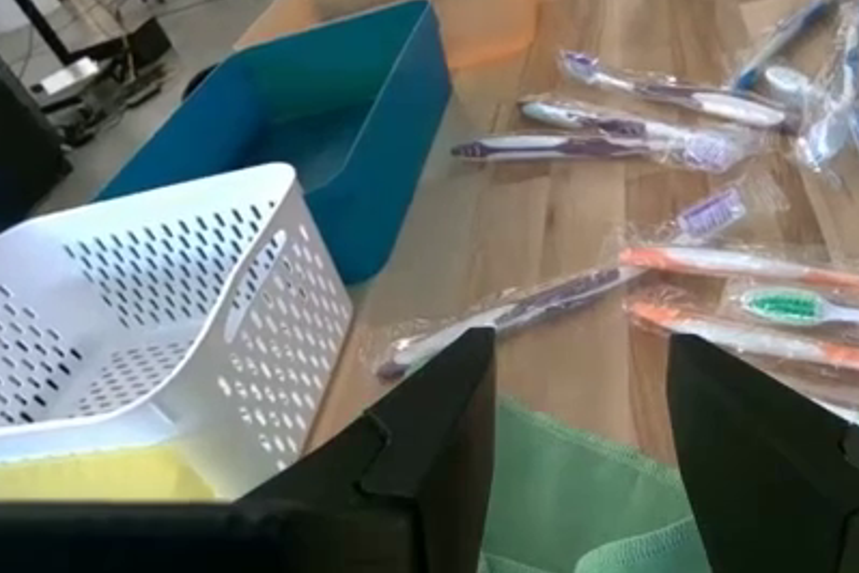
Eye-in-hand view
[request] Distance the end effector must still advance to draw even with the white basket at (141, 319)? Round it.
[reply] 11 inches
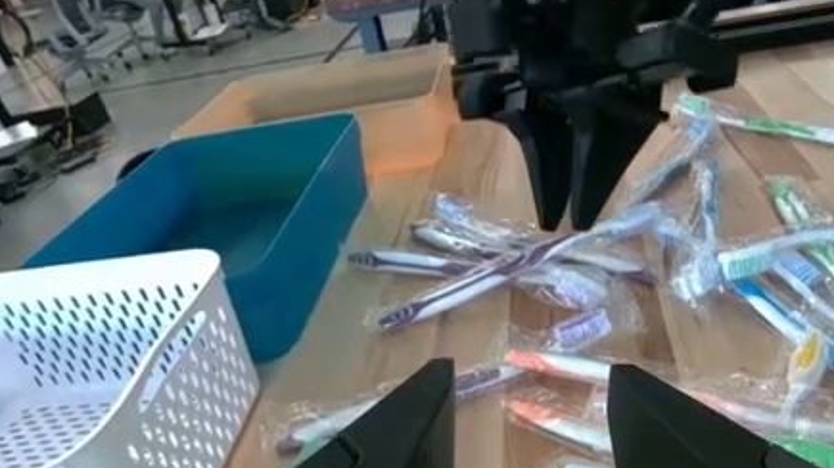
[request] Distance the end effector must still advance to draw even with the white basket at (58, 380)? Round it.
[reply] 10 inches
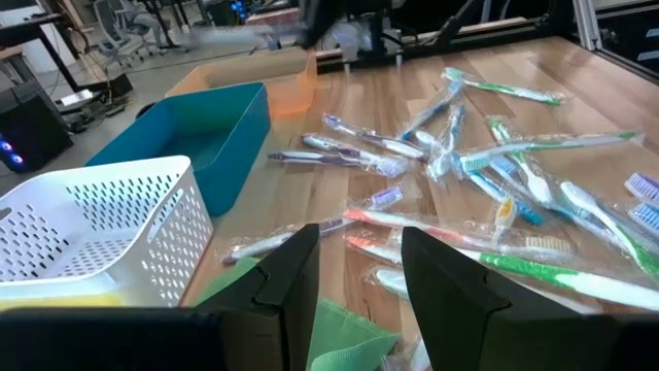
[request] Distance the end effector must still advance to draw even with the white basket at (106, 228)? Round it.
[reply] 10 inches
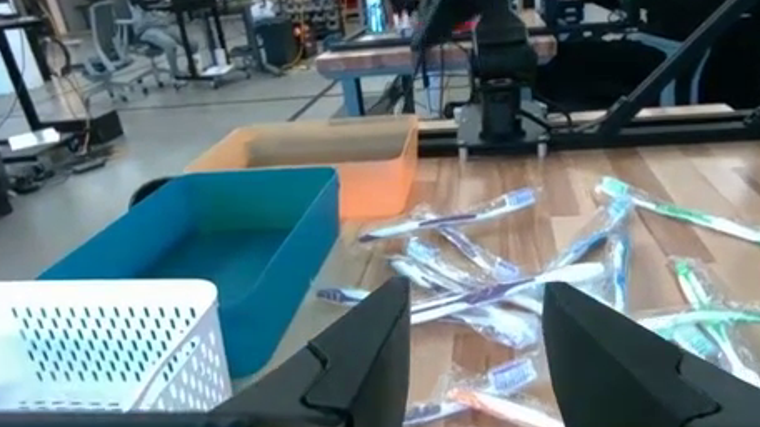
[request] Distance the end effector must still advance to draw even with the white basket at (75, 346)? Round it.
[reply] 9 inches
